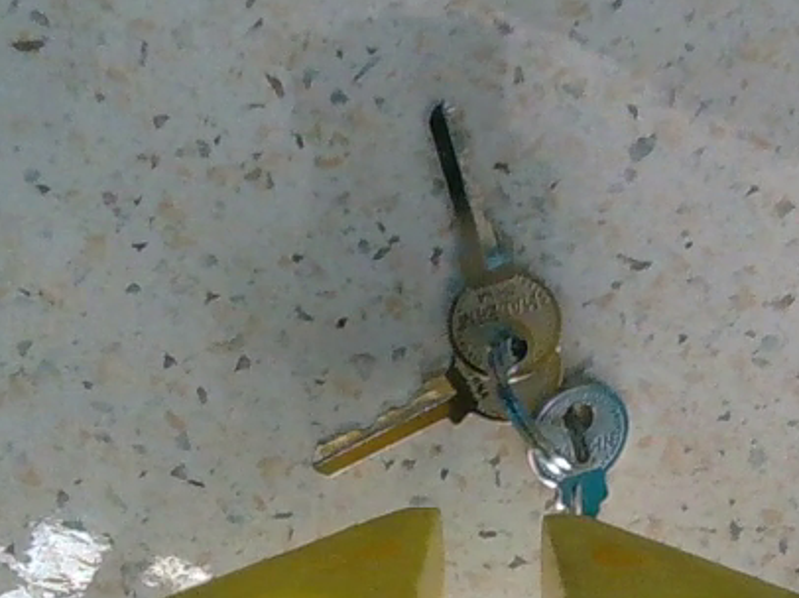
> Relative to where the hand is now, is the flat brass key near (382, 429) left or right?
left
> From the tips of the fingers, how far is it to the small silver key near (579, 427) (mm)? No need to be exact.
26
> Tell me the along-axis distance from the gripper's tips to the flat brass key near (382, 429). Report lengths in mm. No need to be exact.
22
